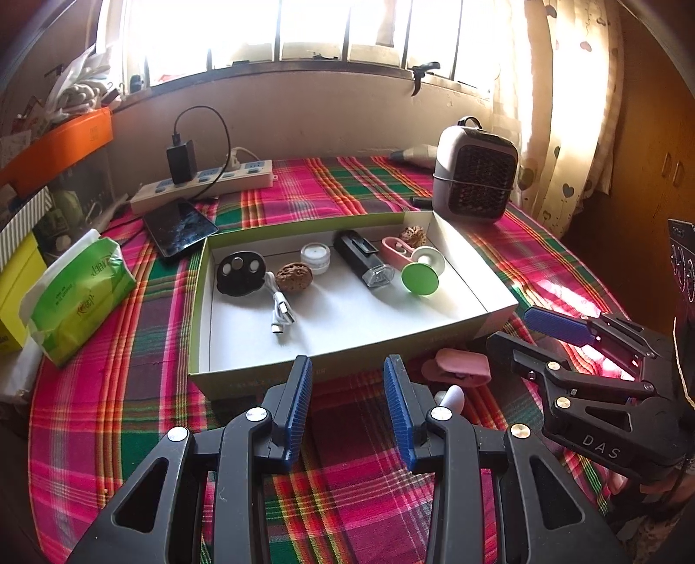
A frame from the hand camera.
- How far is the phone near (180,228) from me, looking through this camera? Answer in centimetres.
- The depth is 28.0 cm.
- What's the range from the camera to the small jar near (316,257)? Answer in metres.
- The small jar near (316,257) sits about 0.233 m away.
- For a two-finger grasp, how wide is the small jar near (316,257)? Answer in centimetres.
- I'd put it at 2.7 cm.
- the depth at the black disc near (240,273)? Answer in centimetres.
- 21.4 cm or so.
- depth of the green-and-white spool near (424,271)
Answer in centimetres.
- I'd say 21.6 cm.
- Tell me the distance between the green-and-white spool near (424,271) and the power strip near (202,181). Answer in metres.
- Roughly 0.359 m in a straight line.
